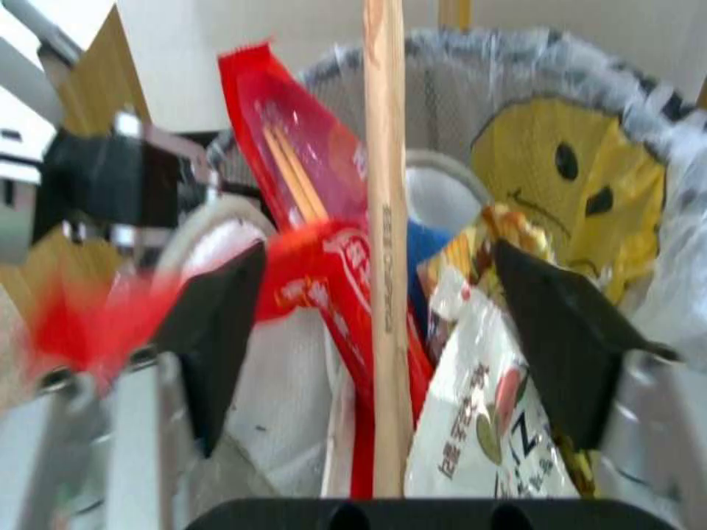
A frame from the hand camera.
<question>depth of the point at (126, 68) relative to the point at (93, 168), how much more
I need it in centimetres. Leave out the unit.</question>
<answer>60.1</answer>
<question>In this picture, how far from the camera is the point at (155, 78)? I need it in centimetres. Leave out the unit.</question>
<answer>104.8</answer>
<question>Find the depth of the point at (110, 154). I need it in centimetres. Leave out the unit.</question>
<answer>12.8</answer>
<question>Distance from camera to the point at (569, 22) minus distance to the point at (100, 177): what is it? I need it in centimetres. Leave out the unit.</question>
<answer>71.6</answer>
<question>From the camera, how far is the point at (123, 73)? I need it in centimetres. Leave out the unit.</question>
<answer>72.0</answer>
